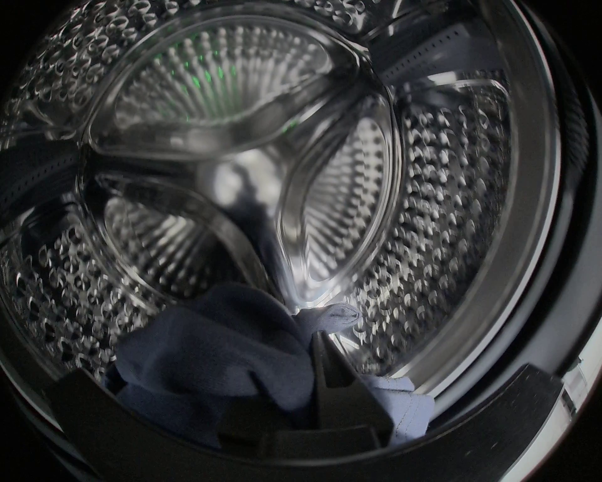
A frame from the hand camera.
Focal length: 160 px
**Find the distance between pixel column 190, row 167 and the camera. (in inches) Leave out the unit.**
6.2

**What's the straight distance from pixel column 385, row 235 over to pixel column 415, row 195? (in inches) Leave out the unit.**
3.1

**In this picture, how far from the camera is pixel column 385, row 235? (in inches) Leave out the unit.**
9.8

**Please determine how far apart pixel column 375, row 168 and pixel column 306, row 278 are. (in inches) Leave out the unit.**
8.3

